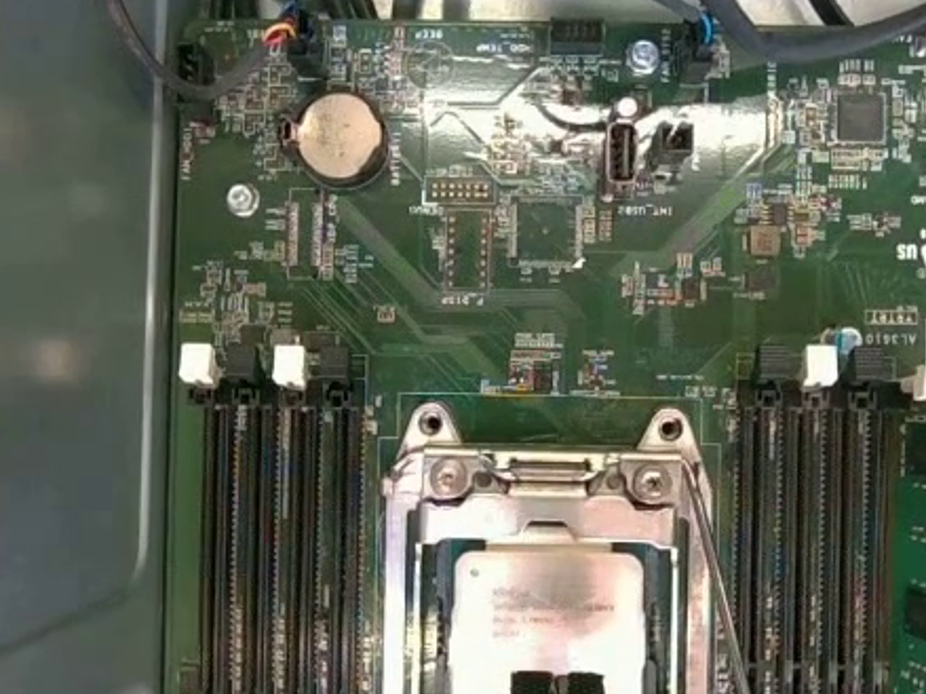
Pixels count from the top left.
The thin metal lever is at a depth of 0.192m.
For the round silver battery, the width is 0.025m.
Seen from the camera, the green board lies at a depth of 0.198m.
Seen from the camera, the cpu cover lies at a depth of 0.191m.
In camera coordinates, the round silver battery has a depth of 0.193m.
